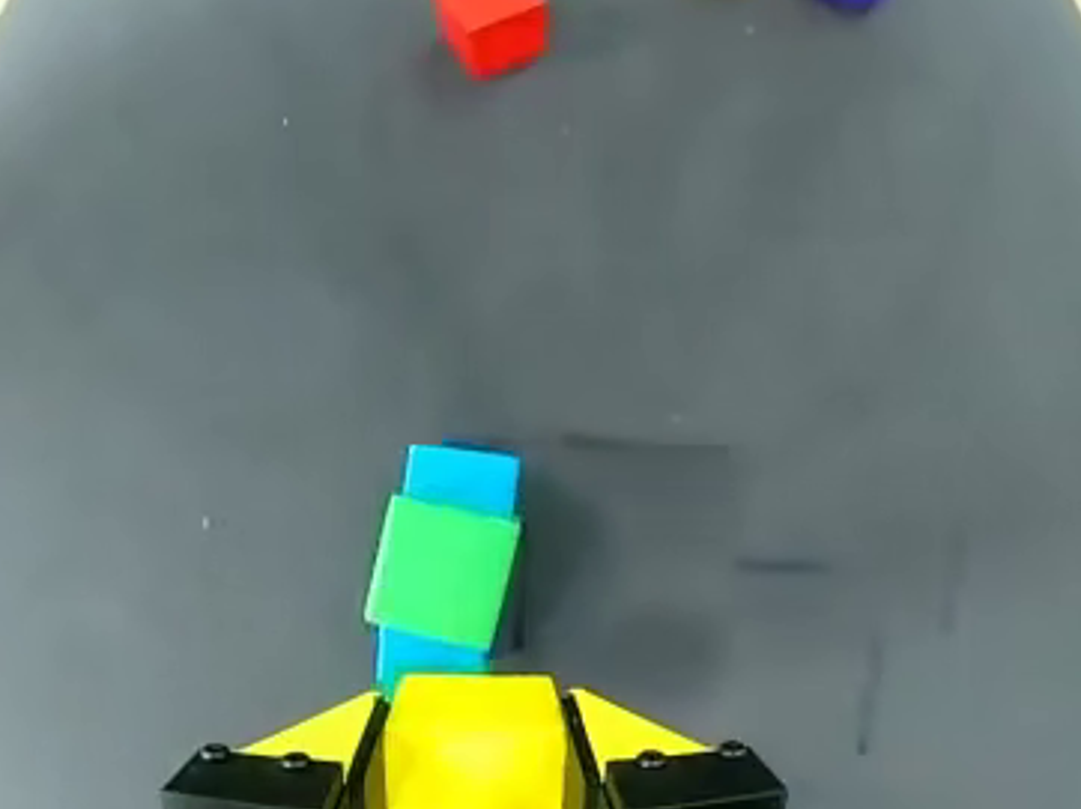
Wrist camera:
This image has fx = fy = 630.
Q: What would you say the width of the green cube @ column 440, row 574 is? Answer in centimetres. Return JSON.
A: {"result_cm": 2.9}
